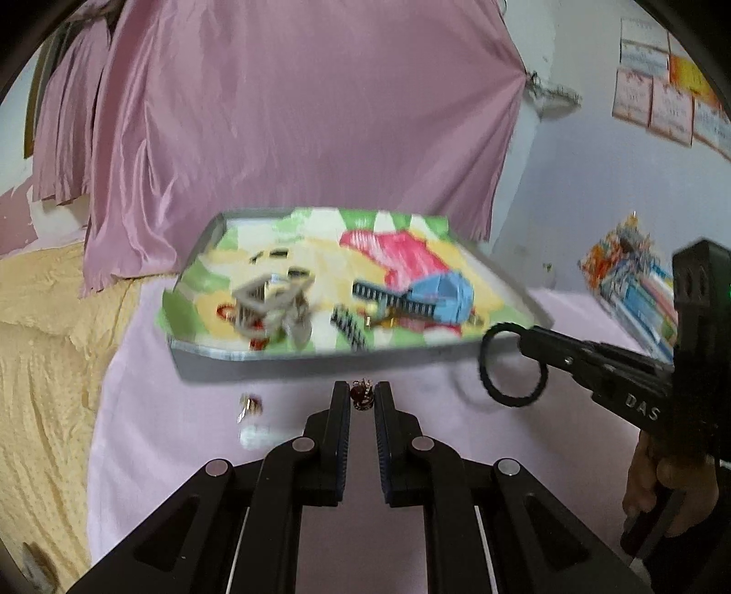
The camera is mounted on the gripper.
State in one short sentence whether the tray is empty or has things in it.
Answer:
The tray has several things in it.
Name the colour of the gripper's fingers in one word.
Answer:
Black
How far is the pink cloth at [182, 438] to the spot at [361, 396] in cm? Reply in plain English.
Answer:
Best guess: 11.2 cm.
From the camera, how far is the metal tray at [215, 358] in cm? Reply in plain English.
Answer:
Around 15.0 cm.
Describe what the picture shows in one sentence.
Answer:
A black two-fingered gripper reaches over a pale purple surface towards a tray of assorted small items, with a pink cloth hanging behind it and a hand holding a black device on the right.
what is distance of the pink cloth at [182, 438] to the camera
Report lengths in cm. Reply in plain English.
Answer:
I'd say 13.1 cm.
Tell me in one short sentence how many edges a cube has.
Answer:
A cube has twelve edges.
